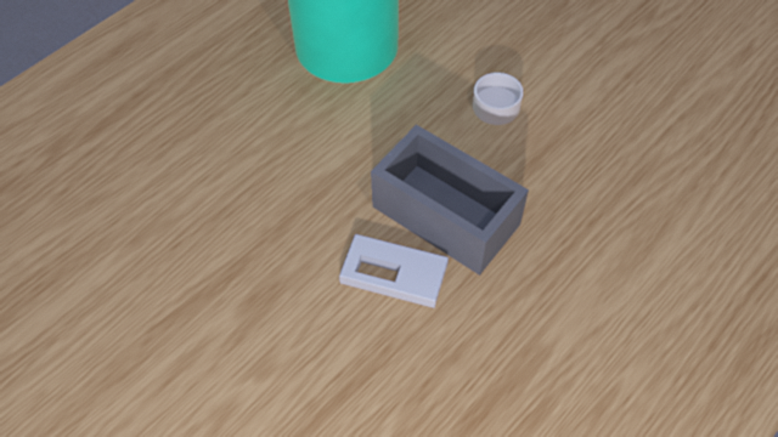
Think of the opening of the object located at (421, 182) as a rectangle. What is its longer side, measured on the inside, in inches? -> 3.1 inches
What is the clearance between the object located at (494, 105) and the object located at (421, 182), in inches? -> 2.4 inches
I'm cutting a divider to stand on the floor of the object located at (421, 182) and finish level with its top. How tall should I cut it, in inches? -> 1.4 inches
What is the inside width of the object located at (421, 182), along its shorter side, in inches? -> 1.5 inches
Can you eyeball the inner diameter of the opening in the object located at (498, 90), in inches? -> 1.3 inches
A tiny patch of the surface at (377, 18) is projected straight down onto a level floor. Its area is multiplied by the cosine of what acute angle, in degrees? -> 90°
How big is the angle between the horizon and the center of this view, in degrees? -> 57°
